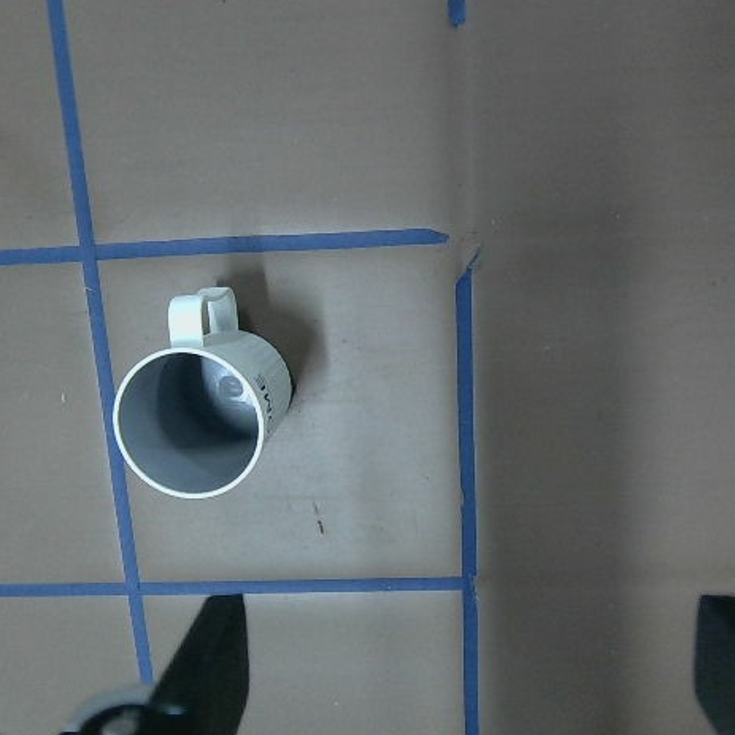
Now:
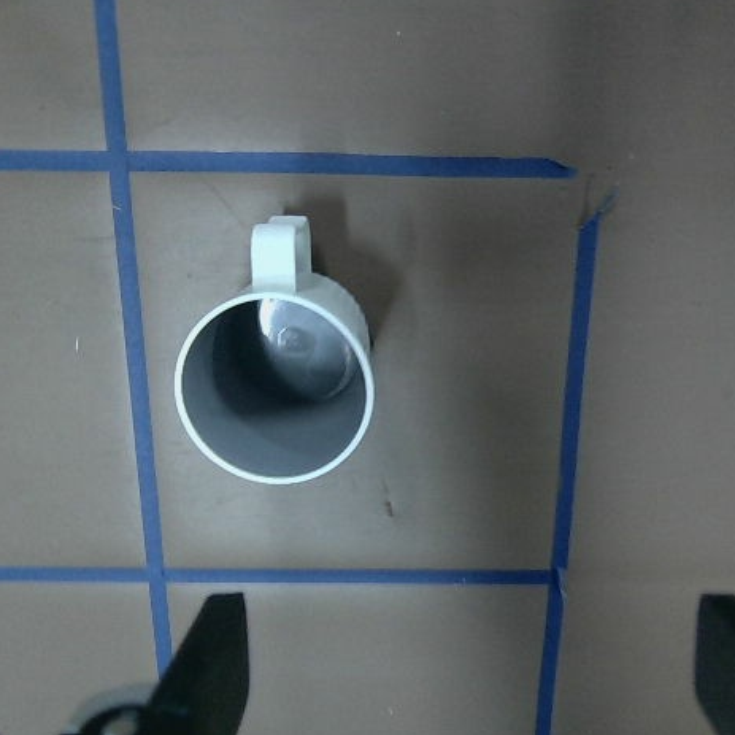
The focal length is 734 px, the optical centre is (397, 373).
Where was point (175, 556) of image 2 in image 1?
[147, 571]
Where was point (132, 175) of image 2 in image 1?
[99, 263]
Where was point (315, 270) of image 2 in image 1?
[242, 329]
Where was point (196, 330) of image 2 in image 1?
[125, 381]
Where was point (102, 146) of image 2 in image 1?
[76, 242]
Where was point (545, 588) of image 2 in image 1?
[459, 593]
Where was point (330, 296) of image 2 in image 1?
[241, 348]
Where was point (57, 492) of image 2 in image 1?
[52, 519]
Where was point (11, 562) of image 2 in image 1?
[17, 579]
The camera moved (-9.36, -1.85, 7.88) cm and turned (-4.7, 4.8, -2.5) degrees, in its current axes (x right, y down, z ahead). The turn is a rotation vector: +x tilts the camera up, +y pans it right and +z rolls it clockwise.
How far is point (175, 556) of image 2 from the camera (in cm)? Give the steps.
In image 1: (147, 571)
Lens distortion: small
With the camera's turn undone = (147, 571) rotated by (4.7, -4.8, 2.5) degrees = (74, 501)
Shift in x = 74 - 175 = -101 px
Pixels from centre = 74 - 397 = -323 px
Depth = (focal length * move right - pixels from centre * move ahead) / shift = (734 * (-9.36) - (-323) * 7.88) / (-101) = (-6870.24 - (-2545.24)) / (-101) = -4325 / (-101) = 42.8 cm
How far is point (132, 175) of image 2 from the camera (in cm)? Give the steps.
In image 1: (99, 263)
Lens distortion: small
With the camera's turn undone = (99, 263) rotated by (4.7, -4.8, 2.5) degrees = (26, 180)
Shift in x = 26 - 132 = -106 px
Pixels from centre = 26 - 397 = -371 px
Depth = (focal length * move right - pixels from centre * move ahead) / shift = (734 * (-9.36) - (-371) * 7.88) / (-106) = (-6870.24 - (-2923.48)) / (-106) = -3946.76 / (-106) = 37.2 cm
